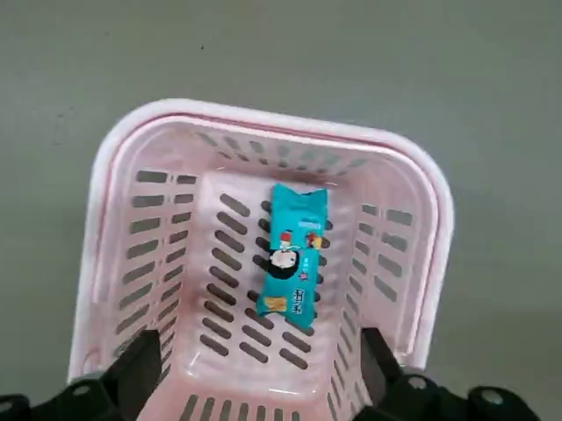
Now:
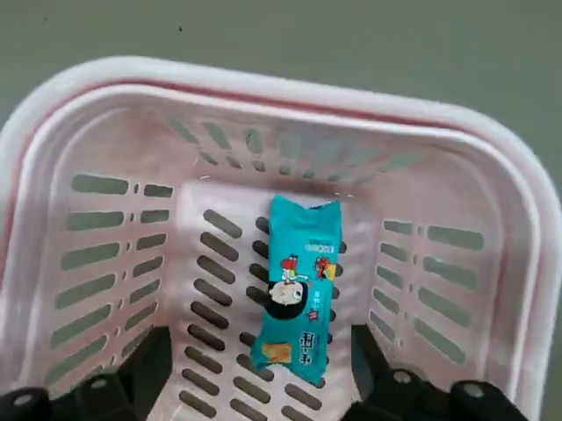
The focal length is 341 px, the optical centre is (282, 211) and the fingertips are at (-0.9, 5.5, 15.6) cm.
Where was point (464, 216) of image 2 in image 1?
[403, 202]
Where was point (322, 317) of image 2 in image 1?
[310, 278]
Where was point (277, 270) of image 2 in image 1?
[277, 241]
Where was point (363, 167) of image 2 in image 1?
[339, 165]
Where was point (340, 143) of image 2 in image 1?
[316, 152]
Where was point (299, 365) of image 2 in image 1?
[291, 314]
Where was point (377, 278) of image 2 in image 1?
[354, 250]
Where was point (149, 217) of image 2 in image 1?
[180, 199]
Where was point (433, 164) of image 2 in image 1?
[381, 166]
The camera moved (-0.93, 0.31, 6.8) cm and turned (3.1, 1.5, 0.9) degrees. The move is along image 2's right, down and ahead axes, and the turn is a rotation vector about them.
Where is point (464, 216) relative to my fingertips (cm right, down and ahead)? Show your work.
Same point in image 1: (403, 202)
Lens distortion: small
Corrected for the turn = (403, 202) rotated by (-3.1, -1.5, -0.9) degrees = (393, 219)
Parallax in x = 393 - 464 = -71 px
Pixels from centre = 393 - 282 = 111 px
Depth = (focal length · move right - pixels from centre · move ahead) / parallax = (341 · (-0.93) - 111 · 6.8) / (-71) = (-317.13 - 754.8) / (-71) = -1071.93 / (-71) = 15.1 cm
Right of the camera = (x - centre x) · depth / focal length = (464 - 282) · 15.1 / 341 = 8.1 cm
Down from the camera = (y - centre y) · depth / focal length = (216 - 211) · 15.1 / 341 = 0.2 cm
From the fingertips = (right, down, depth) - fingertips = (8.1, 0.2, 15.1) - (-0.9, 5.5, 15.6) = (9.0, -5.3, -0.5) cm
Would the fingertips close on that exact spot? no
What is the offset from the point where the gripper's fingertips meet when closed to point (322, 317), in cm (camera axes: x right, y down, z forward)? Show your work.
Same point in image 1: (310, 278)
Lens distortion: small
Corrected for the turn = (310, 278) rotated by (-3.1, -1.5, -0.9) degrees = (303, 297)
Parallax in y = 297 - 317 = -20 px
Pixels from centre = 297 - 211 = 86 px
Depth = (focal length · move down - pixels from centre · move ahead) / parallax = (341 · 0.31 - 86 · 6.8) / (-20) = (105.71 - 584.8) / (-20) = -479.09 / (-20) = 24.0 cm
Right of the camera = (x - centre x) · depth / focal length = (322 - 282) · 24.0 / 341 = 2.8 cm
Down from the camera = (y - centre y) · depth / focal length = (317 - 211) · 24.0 / 341 = 7.5 cm
From the fingertips = (right, down, depth) - fingertips = (2.8, 7.5, 24.0) - (-0.9, 5.5, 15.6) = (3.7, 2.0, 8.4) cm
Would the fingertips close on that exact spot? no
